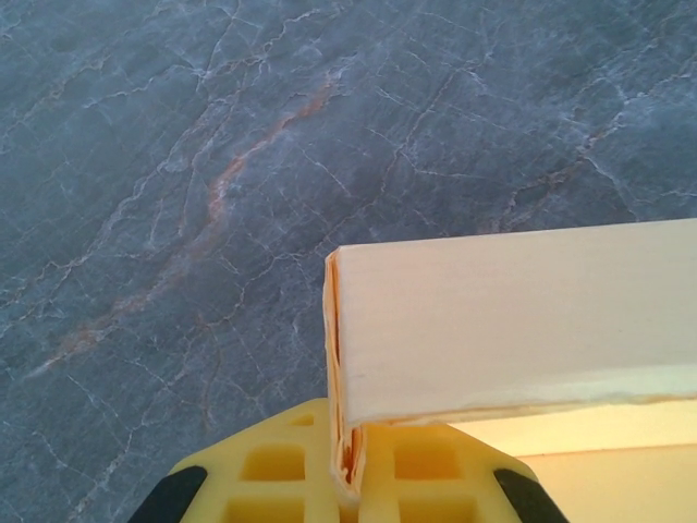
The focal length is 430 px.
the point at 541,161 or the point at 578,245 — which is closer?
the point at 578,245

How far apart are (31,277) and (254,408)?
0.11 m

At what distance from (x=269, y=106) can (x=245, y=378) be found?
11.9 cm

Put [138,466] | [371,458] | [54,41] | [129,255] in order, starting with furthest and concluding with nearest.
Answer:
[54,41] > [129,255] > [138,466] > [371,458]

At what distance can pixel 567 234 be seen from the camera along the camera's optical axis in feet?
0.27

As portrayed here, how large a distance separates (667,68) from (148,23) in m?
0.24

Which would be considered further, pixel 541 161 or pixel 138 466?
pixel 541 161

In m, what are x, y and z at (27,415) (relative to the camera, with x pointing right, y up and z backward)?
(-0.121, -0.059, -0.163)

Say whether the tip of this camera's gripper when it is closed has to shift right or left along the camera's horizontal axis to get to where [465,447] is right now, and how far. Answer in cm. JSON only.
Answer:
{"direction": "right", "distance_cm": 1.9}

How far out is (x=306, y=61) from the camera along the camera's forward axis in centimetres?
19.9

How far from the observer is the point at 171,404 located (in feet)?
0.53

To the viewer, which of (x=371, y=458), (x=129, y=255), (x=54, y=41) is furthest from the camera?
(x=54, y=41)

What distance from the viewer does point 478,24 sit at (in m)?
0.20

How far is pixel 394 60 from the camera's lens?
0.644 feet

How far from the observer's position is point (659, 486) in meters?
0.14

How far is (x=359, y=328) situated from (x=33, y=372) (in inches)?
6.41

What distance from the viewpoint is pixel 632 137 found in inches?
7.10

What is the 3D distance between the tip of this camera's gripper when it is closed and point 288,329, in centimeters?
7.7

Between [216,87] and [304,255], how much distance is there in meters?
0.09

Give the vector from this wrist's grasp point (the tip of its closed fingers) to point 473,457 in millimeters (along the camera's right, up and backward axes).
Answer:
(19, 4, 27)

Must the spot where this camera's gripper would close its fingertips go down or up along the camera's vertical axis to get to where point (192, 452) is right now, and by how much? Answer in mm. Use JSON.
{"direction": "down", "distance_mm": 35}

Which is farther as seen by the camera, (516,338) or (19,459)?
(19,459)

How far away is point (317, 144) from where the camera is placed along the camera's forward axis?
0.613 feet

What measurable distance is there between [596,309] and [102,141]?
204mm

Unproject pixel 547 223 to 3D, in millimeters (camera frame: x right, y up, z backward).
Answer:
(82, 16, -172)

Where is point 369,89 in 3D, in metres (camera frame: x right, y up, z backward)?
(0.012, 0.078, -0.193)

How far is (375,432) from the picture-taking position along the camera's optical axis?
0.241 ft
